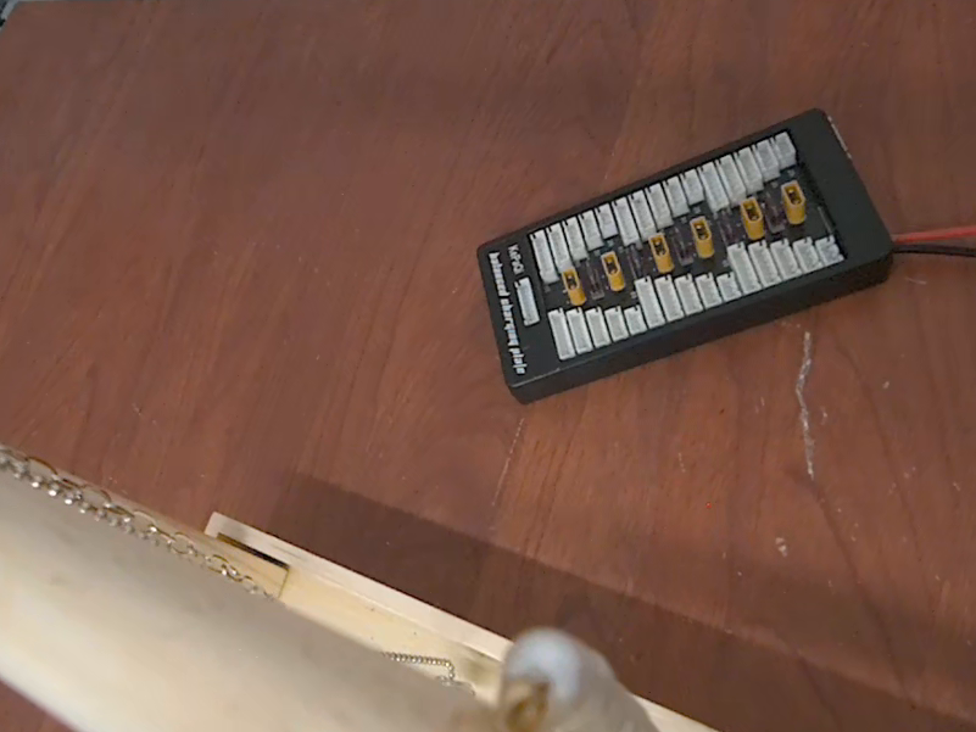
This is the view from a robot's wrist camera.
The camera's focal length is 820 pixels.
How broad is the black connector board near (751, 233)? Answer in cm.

Approximately 6.8 cm

